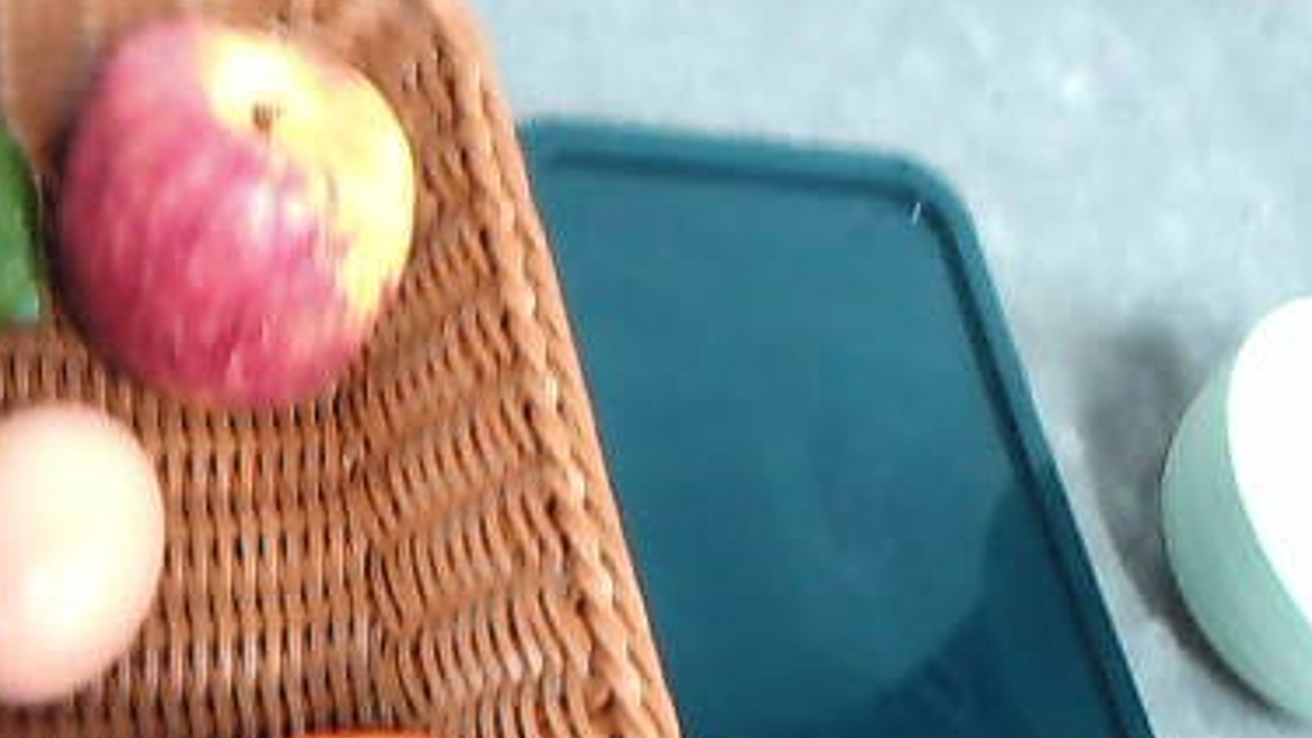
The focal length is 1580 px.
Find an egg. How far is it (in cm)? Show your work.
Pixel: (40, 529)
Opposite edges: (40, 407), (40, 701)
Span in the image = 701 − 407 = 294 px
Physical span ≈ 5.6 cm
Depth = focal length × physical span ÷ span in the image = 1580 × 5.6 ÷ 294 = 30.1 cm
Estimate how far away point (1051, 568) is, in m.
0.463
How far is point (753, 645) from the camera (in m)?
0.407
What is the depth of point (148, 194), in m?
0.302
